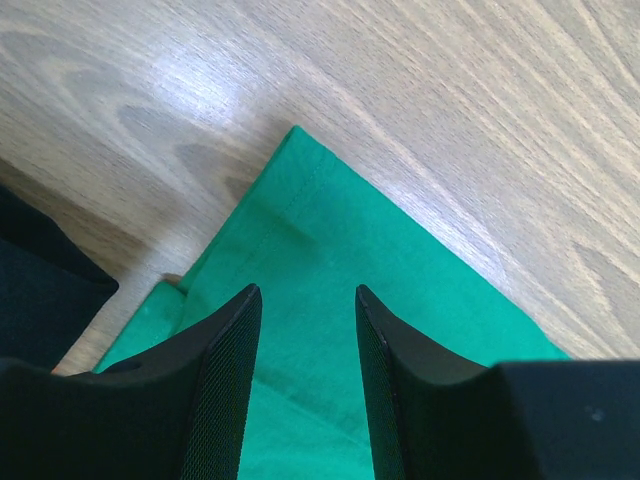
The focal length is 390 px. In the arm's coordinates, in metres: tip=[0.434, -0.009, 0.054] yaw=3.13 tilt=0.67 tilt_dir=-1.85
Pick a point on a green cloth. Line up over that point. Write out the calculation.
Green cloth: at (312, 234)
Spot straight below the gripper: (294, 268)
Error right in the picture: about 0.008 m
Error up in the picture: about 0.016 m
Picture right, in the arm's axes = (cos(yaw), sin(yaw)) = (cos(3.13), sin(3.13)) = (-1.000, 0.012)
Picture up, in the arm's axes = (-sin(yaw), cos(yaw)) = (-0.012, -1.000)
Move = error right * picture right + error up * picture up = 0.008 * (-1.000, 0.012) + 0.016 * (-0.012, -1.000) = (-0.008, -0.016) m
Target = tip + move = (0.434, -0.009) + (-0.008, -0.016) = (0.426, -0.025) m
Distance to move = sqrt((-0.008)^2 + (-0.016)^2) = 0.018 m
Lined up already (within 0.02 m)? 0.018 < 0.02, so yes
